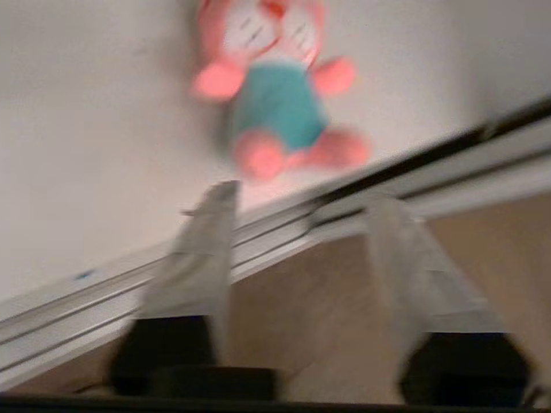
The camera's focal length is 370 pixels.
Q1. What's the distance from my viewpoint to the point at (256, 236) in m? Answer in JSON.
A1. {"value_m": 0.868}

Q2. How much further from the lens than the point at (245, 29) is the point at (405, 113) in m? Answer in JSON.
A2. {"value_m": 0.166}

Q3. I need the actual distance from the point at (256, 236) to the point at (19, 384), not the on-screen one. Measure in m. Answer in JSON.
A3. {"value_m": 0.515}

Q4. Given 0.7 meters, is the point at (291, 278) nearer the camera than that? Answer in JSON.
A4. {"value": false}

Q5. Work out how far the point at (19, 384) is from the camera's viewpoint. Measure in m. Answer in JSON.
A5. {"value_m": 0.602}

